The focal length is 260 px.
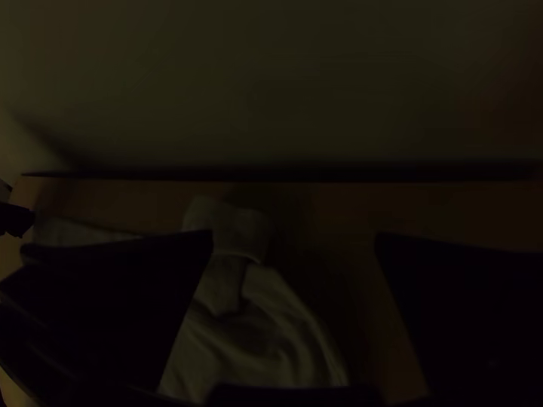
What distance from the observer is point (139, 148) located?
11.75 inches

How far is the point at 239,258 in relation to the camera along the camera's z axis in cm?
22.1

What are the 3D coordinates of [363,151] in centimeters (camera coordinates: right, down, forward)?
(9.5, -5.4, 25.5)

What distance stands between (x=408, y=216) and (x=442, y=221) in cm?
3.7

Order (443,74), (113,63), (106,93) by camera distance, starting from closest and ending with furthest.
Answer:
(443,74), (113,63), (106,93)

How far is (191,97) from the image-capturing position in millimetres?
210

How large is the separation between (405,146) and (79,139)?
42.2 centimetres

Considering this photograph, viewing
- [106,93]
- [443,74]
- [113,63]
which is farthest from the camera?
[106,93]

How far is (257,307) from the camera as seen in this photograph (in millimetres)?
224

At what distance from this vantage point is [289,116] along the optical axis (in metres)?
0.221

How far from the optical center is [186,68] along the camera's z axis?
17.8cm

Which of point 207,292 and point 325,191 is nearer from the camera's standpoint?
point 207,292

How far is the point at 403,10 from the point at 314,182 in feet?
0.609

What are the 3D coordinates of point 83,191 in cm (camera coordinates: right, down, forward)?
(-31.8, -0.8, 35.3)

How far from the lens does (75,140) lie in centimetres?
29.5

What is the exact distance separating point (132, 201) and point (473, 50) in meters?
0.400

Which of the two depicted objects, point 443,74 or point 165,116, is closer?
point 443,74

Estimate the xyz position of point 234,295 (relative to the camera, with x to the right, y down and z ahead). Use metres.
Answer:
(-0.034, 0.082, 0.221)

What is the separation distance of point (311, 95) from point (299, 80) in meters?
0.019

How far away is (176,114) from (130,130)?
0.259ft

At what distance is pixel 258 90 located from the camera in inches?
7.74

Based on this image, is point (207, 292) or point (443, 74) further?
point (207, 292)

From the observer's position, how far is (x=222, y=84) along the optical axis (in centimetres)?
19.2
